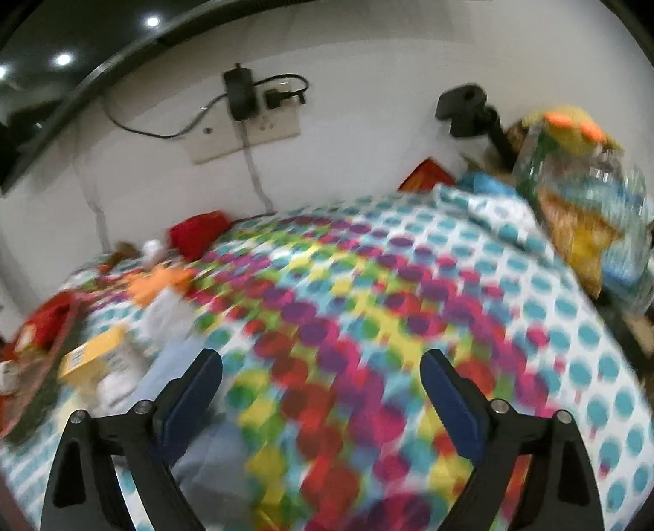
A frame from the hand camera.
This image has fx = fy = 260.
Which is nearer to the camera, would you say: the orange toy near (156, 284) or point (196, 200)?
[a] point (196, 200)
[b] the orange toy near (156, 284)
[b]

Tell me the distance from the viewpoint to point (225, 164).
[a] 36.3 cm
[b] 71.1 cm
[a]

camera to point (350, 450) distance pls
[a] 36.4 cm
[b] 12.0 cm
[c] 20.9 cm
[b]

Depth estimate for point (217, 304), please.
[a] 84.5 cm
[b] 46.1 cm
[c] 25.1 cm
[c]

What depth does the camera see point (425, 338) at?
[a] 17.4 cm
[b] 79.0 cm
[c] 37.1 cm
[a]

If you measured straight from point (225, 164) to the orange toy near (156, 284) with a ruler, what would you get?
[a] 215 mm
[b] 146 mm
[a]

